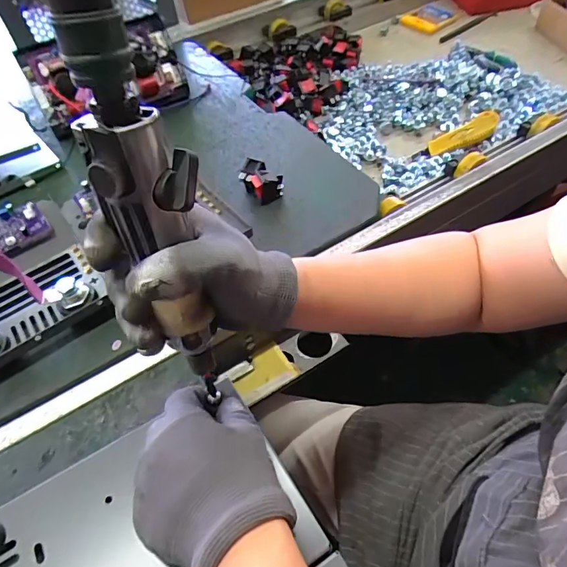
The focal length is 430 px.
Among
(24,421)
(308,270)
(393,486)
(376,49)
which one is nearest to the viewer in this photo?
(308,270)

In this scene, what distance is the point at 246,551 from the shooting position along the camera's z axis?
0.699ft

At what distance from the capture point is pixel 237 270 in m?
0.231

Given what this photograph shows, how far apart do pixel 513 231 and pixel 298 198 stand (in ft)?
0.808

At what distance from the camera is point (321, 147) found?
0.587 metres

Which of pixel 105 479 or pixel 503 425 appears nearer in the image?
pixel 105 479

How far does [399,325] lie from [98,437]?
264 mm

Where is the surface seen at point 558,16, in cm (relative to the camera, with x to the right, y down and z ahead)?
(55.3, -53.8, 87.2)

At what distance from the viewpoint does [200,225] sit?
0.247 metres

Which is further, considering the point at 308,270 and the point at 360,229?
the point at 360,229

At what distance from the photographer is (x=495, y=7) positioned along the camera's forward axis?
39.12 inches

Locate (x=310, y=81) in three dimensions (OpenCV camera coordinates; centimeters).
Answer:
(4.8, -36.1, 76.7)

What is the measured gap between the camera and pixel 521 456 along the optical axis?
0.362 m

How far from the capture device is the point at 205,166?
533 millimetres

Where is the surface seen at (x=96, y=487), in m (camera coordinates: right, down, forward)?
(-0.139, 0.151, 0.311)

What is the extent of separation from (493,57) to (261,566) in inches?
36.77

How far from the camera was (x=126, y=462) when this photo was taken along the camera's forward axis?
321 millimetres

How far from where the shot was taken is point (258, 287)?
25.2 cm

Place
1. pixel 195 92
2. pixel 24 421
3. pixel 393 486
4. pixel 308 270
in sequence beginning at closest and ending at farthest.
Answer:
pixel 308 270, pixel 24 421, pixel 393 486, pixel 195 92

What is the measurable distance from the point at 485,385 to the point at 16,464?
1117 mm

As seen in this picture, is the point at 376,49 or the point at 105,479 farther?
the point at 376,49

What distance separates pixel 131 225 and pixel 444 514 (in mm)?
368

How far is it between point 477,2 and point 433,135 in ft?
1.695
